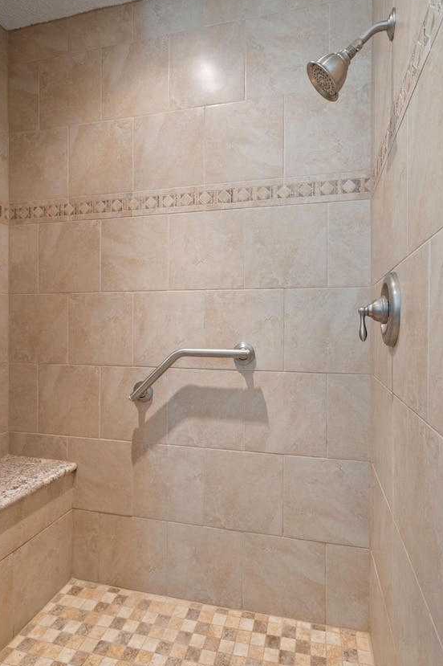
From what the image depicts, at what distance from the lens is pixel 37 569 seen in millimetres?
1415

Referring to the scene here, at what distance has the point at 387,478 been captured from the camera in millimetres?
1008

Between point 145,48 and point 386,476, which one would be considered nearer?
point 386,476

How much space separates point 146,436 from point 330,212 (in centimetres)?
104

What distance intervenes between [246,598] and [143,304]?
3.73 ft

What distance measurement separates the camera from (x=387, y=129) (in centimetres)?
105

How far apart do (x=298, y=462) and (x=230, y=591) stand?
0.55 meters

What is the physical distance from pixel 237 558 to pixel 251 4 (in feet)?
6.42

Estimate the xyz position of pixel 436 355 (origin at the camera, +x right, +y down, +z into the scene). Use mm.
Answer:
(328, 35, 611)

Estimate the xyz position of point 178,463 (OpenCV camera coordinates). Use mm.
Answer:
(-160, 488, 1496)

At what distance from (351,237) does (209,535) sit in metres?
1.16

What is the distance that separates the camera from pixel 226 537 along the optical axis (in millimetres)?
1438

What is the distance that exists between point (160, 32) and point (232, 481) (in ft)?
5.51

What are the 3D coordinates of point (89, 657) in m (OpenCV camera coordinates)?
(-0.40, 0.99, 1.20)

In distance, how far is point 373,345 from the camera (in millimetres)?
1277

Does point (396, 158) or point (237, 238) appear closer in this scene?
point (396, 158)

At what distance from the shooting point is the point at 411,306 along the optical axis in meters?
0.78

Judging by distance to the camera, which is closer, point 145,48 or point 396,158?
point 396,158

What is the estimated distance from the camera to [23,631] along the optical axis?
1322 millimetres

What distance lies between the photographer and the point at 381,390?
1121 millimetres

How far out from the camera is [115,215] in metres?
1.59
